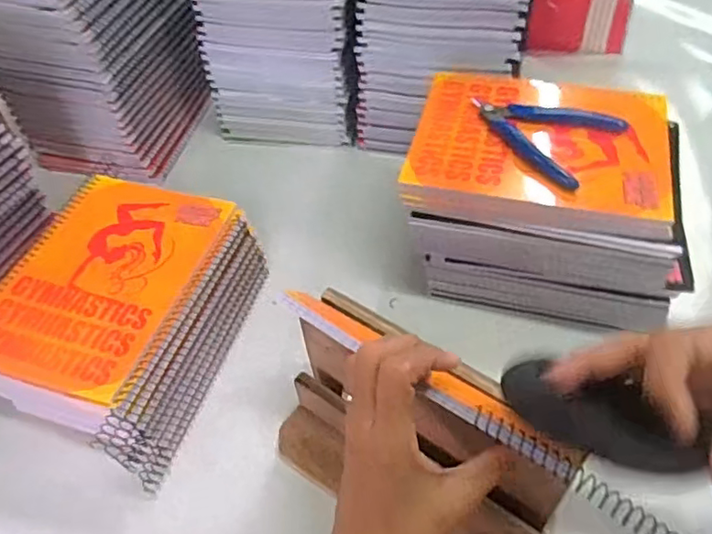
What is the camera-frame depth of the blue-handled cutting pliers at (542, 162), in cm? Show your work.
Edges: (473, 101), (629, 127)
True size parallel to the image plane ≈ 13.0 cm
Apparent size = √((629 − 473)² + (127 − 101)²) = 158 px
Focal length ≈ 590 px
Distance = focal length × true size / apparent size = 590 × 13.0 / 158 = 48.5 cm
